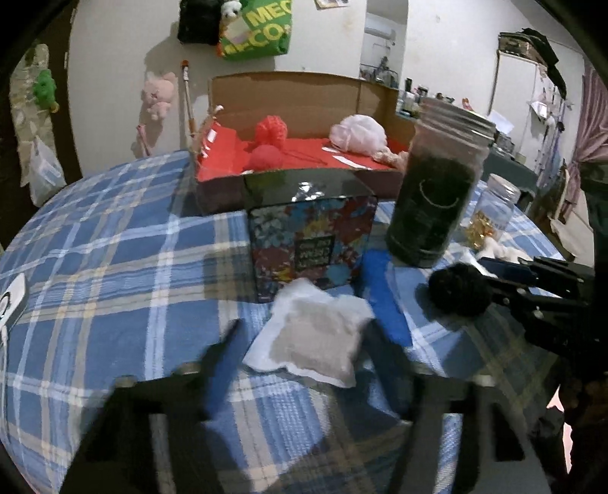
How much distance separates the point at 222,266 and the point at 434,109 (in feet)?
0.577

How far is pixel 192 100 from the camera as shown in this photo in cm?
89.1

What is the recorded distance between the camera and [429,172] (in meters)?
0.129

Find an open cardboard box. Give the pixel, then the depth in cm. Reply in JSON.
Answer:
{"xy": [304, 91], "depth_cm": 34.3}

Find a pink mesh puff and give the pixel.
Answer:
(357, 135)

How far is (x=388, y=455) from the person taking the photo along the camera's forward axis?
0.076m

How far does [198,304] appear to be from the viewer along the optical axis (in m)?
0.131

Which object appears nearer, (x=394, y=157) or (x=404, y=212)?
(x=404, y=212)

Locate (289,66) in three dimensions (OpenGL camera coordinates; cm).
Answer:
(-8.0, 103.5, -90.1)

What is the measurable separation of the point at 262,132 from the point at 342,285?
0.274m

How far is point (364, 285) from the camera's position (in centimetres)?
14.2

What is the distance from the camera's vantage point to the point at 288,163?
29.7 centimetres

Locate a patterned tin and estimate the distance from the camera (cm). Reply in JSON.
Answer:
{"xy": [311, 236], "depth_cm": 11.7}

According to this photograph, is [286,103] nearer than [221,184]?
No

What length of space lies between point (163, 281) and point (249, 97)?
35.7 cm

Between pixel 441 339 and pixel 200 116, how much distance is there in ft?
4.416

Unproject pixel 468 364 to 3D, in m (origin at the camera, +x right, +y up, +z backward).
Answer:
(0.103, -0.064, -0.110)

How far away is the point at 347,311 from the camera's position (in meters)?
0.119

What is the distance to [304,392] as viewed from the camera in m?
0.100

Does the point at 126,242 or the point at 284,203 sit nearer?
the point at 284,203

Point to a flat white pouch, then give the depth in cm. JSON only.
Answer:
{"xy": [315, 334], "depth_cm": 11.5}
